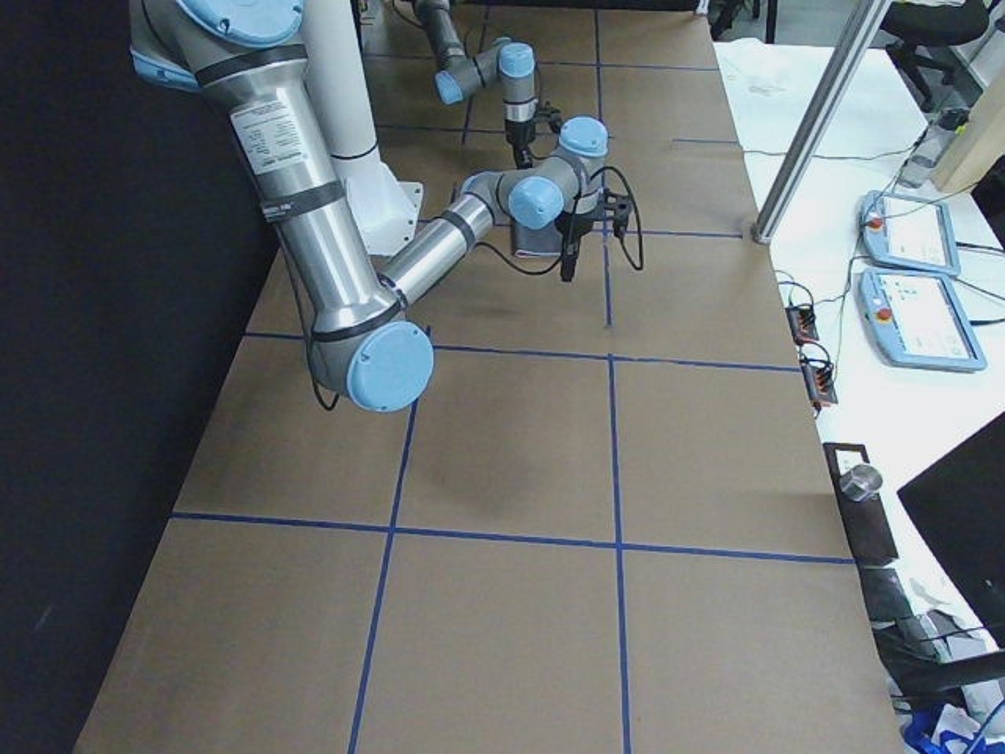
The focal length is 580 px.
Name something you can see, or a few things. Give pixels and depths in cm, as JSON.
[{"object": "silver metal cylinder", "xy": [862, 483], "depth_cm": 109.3}, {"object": "black office chair", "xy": [920, 36], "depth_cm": 305.8}, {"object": "aluminium frame post", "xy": [807, 151], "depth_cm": 121.5}, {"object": "black power strip", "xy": [801, 318], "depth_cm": 138.0}, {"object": "black computer monitor", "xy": [958, 501], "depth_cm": 88.3}]
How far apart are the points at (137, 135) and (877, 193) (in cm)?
184.4
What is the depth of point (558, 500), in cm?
105.8
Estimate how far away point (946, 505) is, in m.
0.915
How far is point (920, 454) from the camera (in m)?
1.219
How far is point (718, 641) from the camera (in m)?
0.922
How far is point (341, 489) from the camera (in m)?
1.065
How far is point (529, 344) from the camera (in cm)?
126.0
